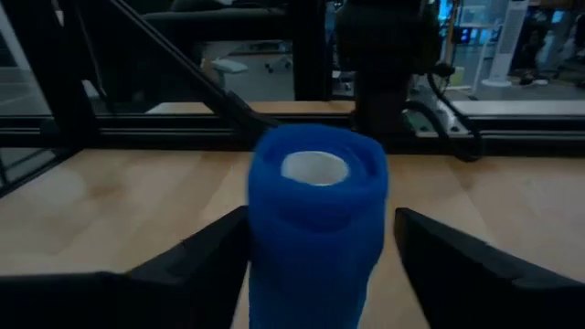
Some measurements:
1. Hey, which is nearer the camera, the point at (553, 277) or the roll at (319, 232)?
The point at (553, 277)
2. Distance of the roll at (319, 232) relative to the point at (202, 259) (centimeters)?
3.2 cm
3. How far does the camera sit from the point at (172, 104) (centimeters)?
48.7 cm
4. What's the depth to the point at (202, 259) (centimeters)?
6.6 cm
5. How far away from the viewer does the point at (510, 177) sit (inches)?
10.2 in
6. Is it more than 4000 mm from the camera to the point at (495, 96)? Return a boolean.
False
